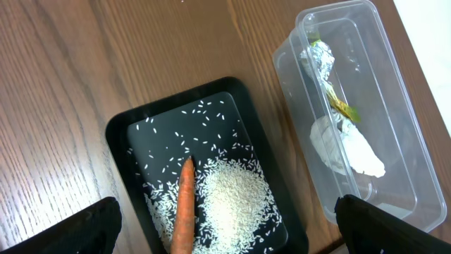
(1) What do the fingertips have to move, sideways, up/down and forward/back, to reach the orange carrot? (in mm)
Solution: 54 mm left, then 172 mm down, then 135 mm forward.
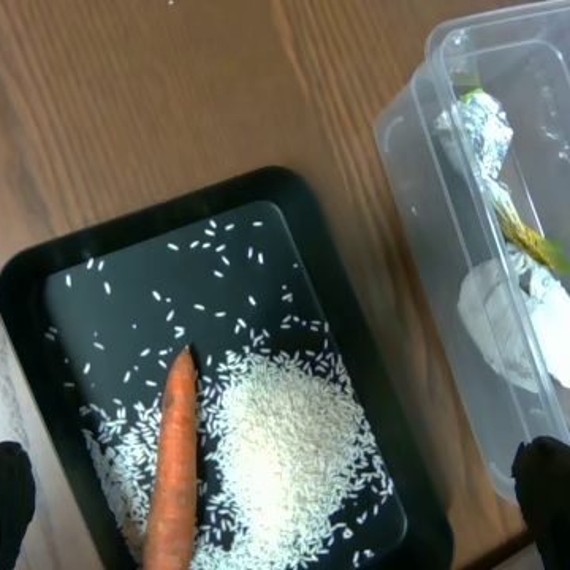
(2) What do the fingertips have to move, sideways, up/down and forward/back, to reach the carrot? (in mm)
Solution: 53 mm left, then 162 mm down, then 133 mm forward.
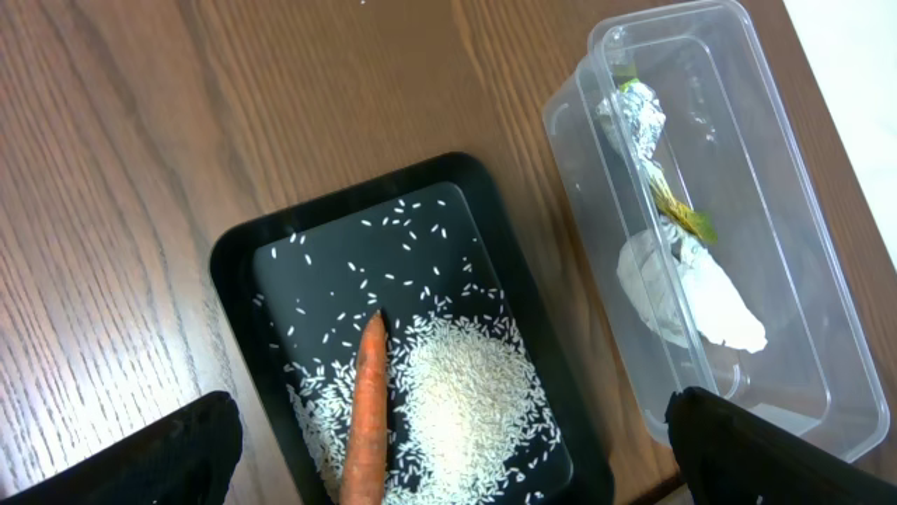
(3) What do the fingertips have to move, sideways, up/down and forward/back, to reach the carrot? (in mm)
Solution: 53 mm left, then 168 mm down, then 129 mm forward.
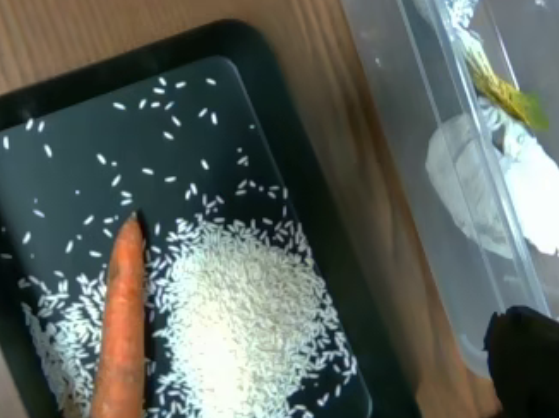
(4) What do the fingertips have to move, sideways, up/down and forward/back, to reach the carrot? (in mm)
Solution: 53 mm left, then 169 mm down, then 128 mm forward.
